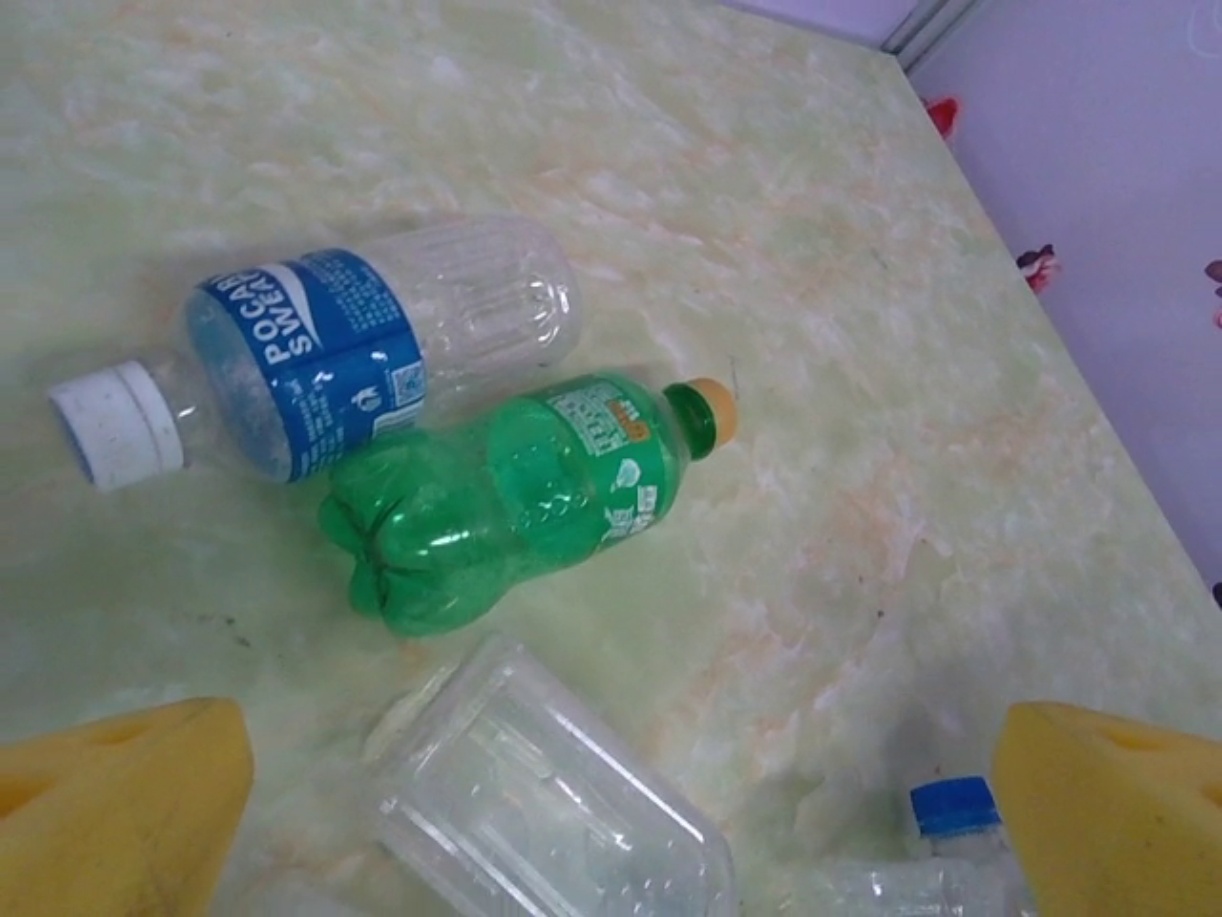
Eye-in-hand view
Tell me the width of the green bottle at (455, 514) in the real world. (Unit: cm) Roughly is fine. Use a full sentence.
The green bottle at (455, 514) is approximately 6 cm in width.
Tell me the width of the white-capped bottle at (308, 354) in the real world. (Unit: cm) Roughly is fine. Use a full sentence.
The white-capped bottle at (308, 354) is approximately 6 cm in width.
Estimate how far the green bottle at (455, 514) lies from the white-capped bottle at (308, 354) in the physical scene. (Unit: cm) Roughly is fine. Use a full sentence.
As the crow flies, the white-capped bottle at (308, 354) to the green bottle at (455, 514) is 6 cm.
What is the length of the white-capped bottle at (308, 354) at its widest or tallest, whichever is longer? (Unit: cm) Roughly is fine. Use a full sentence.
The longest visible dimension of the white-capped bottle at (308, 354) is 16 cm.
